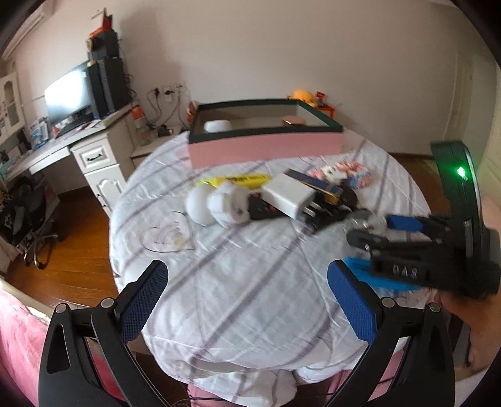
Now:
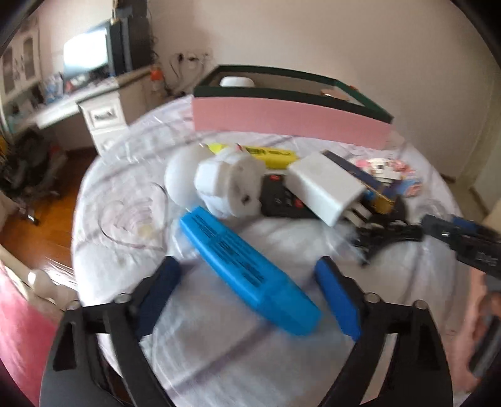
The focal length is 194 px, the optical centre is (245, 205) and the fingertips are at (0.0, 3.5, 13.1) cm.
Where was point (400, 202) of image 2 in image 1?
[351, 193]
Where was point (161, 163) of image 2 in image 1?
[175, 196]
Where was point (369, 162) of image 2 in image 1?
[322, 170]
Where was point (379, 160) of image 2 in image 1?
[328, 168]
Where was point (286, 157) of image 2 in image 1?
[261, 179]
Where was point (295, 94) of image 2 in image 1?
[264, 129]
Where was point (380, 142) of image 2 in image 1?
[336, 148]
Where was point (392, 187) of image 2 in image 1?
[344, 184]
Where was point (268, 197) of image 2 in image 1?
[253, 208]
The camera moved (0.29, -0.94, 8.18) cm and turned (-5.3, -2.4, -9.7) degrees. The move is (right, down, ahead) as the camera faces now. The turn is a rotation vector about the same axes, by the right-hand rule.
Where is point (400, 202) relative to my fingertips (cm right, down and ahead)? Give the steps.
In image 1: (351, 193)
Lens distortion: too large to triangulate
Depth: about 14.3 cm
Right of the camera: about 15.1 cm
Down from the camera: about -0.3 cm
From the fingertips = (right, down, depth) - fingertips = (15.1, -0.3, 14.3) - (0.0, 3.5, 13.1) = (15.1, -3.8, 1.2) cm
Between the fingers? no
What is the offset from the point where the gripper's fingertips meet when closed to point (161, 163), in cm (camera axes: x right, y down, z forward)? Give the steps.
In image 1: (175, 196)
Lens distortion: too large to triangulate
Depth: about 17.4 cm
Right of the camera: about -8.3 cm
Down from the camera: about -4.2 cm
From the fingertips = (right, down, depth) - fingertips = (-8.3, -4.2, 17.4) - (0.0, 3.5, 13.1) = (-8.3, -7.7, 4.3) cm
Between the fingers? no
